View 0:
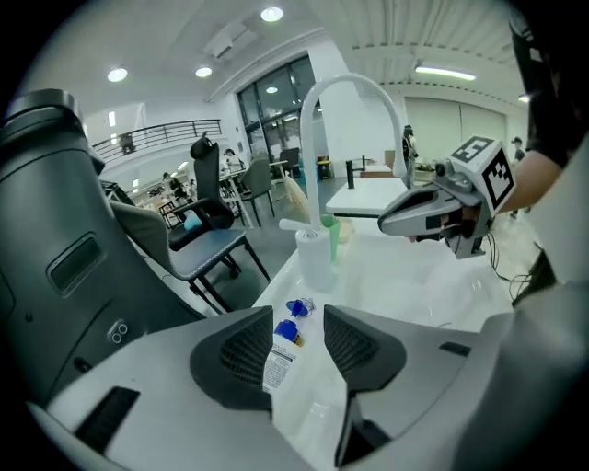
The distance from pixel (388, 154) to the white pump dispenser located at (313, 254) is 4.39 m.
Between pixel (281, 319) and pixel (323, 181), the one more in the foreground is pixel (281, 319).
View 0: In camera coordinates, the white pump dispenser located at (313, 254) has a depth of 0.21 m.
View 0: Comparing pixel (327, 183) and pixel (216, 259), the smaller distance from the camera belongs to pixel (216, 259).
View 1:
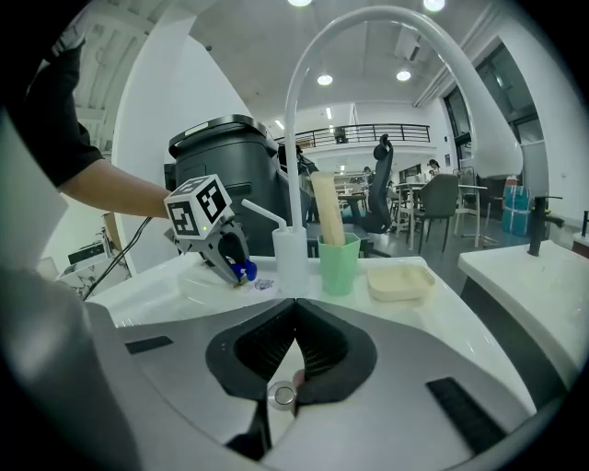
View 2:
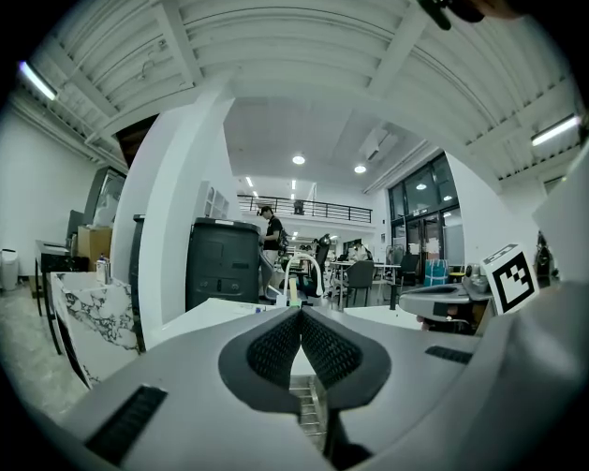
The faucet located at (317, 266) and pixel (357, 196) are 7.59 m apart.
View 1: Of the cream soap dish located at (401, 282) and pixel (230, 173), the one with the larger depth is pixel (230, 173).
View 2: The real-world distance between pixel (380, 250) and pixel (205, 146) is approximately 7.17 m.
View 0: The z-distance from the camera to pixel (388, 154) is 3.03 m.
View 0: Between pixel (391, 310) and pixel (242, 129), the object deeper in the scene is pixel (242, 129).
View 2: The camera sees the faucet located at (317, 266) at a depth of 0.65 m.
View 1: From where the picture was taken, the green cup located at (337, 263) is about 0.19 m away.
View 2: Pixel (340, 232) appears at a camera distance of 6.87 m.
